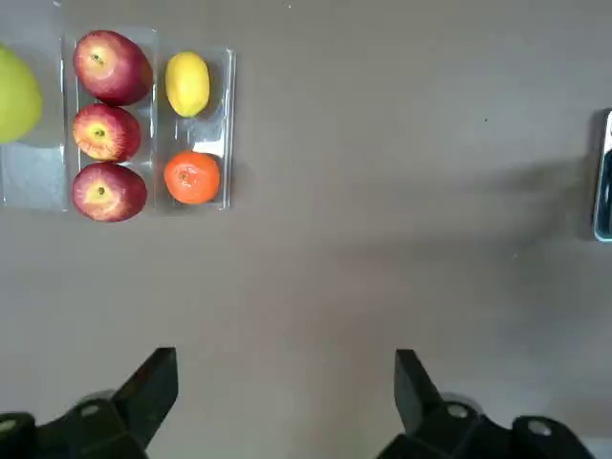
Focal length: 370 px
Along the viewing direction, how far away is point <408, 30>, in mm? 547 millimetres.
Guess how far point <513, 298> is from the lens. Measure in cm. 62.5 centimetres.
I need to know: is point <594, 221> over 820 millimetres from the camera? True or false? False.
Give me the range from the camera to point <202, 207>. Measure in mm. 588 millimetres.
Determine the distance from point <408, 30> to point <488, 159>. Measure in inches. 9.1 inches.
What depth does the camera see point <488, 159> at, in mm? 582 millimetres.
